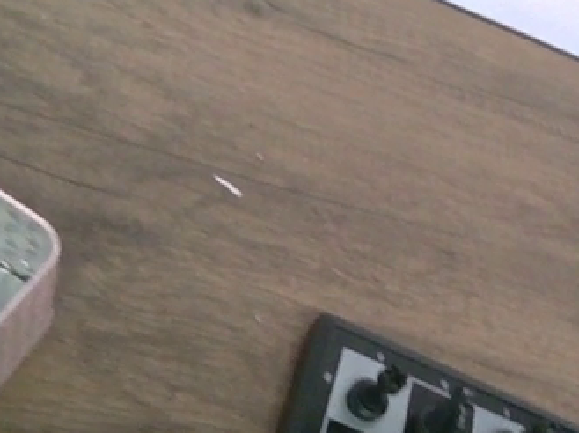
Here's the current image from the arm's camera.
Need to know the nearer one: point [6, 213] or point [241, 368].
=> Point [6, 213]
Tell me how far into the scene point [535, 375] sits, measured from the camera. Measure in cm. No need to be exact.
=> Roughly 34 centimeters
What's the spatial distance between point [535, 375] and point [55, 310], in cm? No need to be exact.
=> Roughly 23 centimeters
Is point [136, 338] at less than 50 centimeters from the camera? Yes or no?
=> Yes
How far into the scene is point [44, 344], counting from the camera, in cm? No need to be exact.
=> Roughly 26 centimeters
